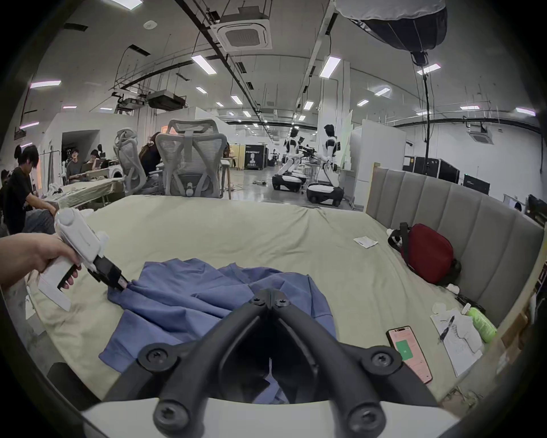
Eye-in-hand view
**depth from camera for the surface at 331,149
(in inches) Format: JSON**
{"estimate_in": 102.2}

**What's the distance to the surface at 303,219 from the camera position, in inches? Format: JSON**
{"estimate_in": 32.8}

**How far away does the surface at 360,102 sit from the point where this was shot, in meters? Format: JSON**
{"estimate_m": 4.776}

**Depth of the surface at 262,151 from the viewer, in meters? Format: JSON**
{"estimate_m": 6.601}

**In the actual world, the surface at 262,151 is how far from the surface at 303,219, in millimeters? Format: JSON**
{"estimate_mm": 6491}

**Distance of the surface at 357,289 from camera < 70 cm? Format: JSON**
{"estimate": true}

